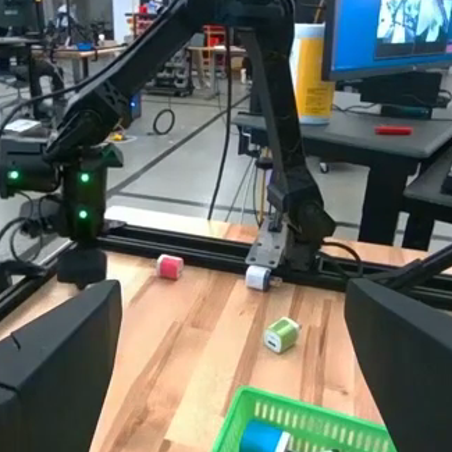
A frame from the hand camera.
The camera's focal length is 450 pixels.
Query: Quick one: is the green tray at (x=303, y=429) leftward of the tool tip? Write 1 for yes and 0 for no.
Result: 0
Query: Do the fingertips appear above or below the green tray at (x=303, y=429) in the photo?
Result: above
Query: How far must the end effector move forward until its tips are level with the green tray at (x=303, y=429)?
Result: 0.219 m
